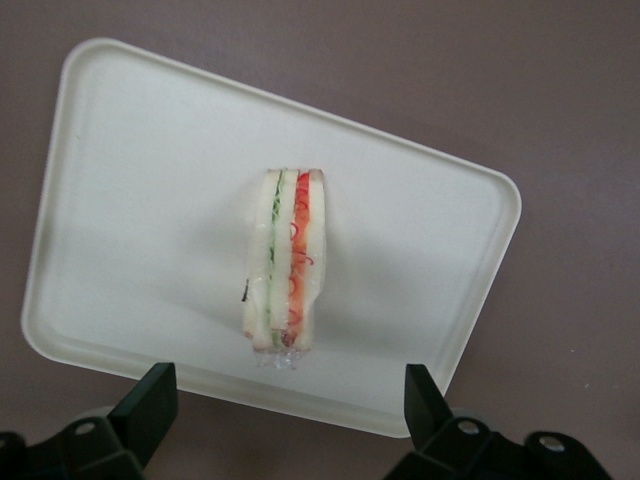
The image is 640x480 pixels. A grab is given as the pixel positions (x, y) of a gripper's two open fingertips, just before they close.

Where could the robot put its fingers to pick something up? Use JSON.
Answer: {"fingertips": [[244, 342], [327, 272]]}

